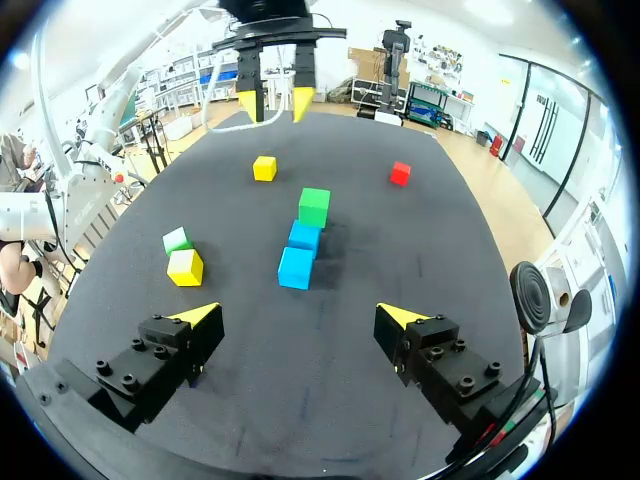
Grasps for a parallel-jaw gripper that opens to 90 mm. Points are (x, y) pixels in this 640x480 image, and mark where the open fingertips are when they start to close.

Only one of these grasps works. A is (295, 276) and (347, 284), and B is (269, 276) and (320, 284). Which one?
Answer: B

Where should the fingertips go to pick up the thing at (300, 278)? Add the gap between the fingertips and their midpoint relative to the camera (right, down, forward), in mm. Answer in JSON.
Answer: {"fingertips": [[273, 269], [321, 277]], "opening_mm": 51, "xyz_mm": [-10, 43, 218]}

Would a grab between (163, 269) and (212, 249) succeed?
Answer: Yes

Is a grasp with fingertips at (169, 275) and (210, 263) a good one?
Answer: Yes

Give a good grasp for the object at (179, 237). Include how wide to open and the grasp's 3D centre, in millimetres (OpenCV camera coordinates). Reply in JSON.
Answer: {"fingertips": [[161, 272], [212, 247]], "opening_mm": 73, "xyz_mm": [-142, 33, 222]}

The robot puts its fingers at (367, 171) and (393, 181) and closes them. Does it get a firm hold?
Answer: No

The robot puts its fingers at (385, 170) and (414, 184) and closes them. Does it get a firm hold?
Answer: Yes

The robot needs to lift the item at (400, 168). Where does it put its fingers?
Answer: [[387, 172], [412, 183]]

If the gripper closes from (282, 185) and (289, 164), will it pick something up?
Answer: No

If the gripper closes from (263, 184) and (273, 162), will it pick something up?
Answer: Yes

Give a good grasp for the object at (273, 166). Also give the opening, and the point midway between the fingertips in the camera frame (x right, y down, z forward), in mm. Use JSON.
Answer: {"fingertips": [[251, 171], [281, 173]], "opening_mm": 53, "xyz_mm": [-67, -101, 343]}

